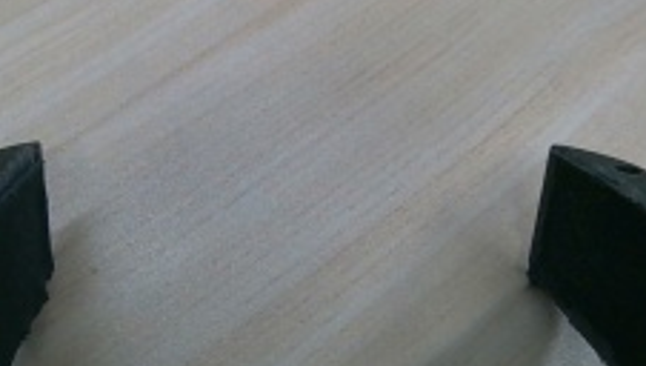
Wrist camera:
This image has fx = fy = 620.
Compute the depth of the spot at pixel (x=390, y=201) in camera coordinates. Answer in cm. Close to 12.3 cm.
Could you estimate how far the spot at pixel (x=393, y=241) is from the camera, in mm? Its depth is about 120 mm.
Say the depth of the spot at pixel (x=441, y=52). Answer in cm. It's about 13.9 cm away.
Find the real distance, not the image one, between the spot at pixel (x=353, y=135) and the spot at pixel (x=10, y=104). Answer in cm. Estimated: 7.2 cm.
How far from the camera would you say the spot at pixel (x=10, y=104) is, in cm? Estimated at 12.2 cm.
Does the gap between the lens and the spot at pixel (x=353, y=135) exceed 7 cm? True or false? True.
